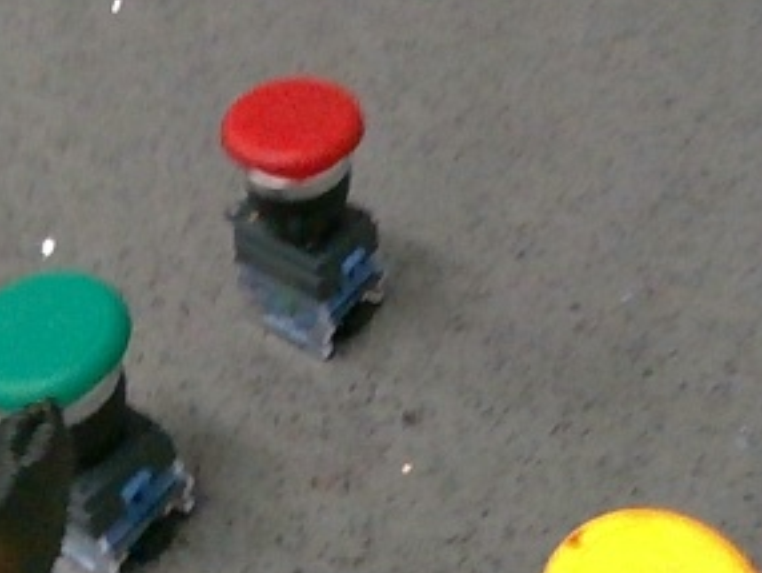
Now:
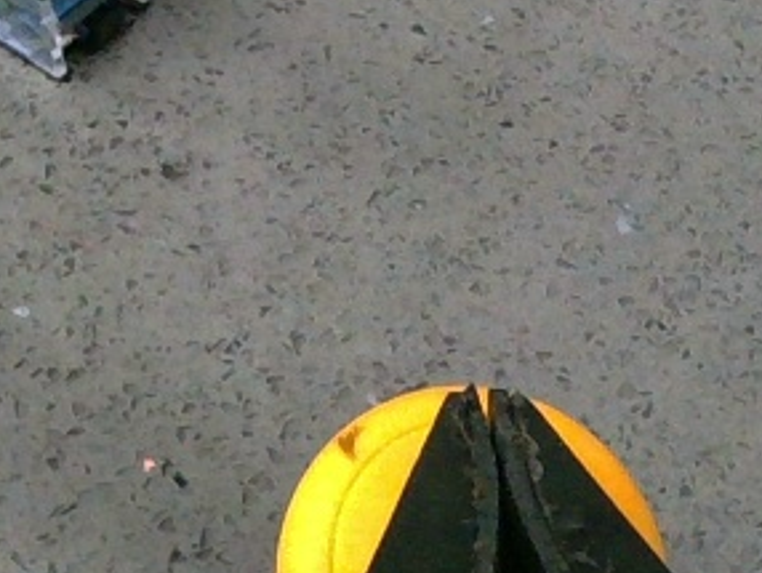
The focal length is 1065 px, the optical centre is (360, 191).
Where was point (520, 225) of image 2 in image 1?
[664, 445]
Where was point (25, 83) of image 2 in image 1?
[302, 362]
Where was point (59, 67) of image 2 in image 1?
[327, 349]
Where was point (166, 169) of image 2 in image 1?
[406, 417]
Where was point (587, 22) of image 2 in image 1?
[701, 294]
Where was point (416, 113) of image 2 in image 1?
[580, 368]
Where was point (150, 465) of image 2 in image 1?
out of view
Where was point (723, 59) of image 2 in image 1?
out of view
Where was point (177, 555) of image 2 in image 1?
out of view
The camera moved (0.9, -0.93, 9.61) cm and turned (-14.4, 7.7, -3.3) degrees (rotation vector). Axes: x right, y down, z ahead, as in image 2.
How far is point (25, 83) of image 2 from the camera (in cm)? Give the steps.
In image 1: (302, 362)
Lens distortion: small
Corrected for the turn = (302, 362) rotated by (14.4, -7.7, 3.3) degrees = (155, 85)
Shift in x = 155 - 25 = 130 px
Pixels from centre = 155 - 360 = -205 px
Depth = (focal length * move right - pixels from centre * move ahead) / shift = (1065 * 0.9 - (-205) * 9.61) / 130 = (958.5 - (-1970.05)) / 130 = 2928.55 / 130 = 22.5 cm
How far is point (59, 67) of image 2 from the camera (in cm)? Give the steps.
In image 1: (327, 349)
Lens distortion: small
Corrected for the turn = (327, 349) rotated by (14.4, -7.7, 3.3) degrees = (181, 73)
Shift in x = 181 - 59 = 122 px
Pixels from centre = 181 - 360 = -179 px
Depth = (focal length * move right - pixels from centre * move ahead) / shift = (1065 * 0.9 - (-179) * 9.61) / 122 = (958.5 - (-1720.19)) / 122 = 2678.69 / 122 = 22.0 cm
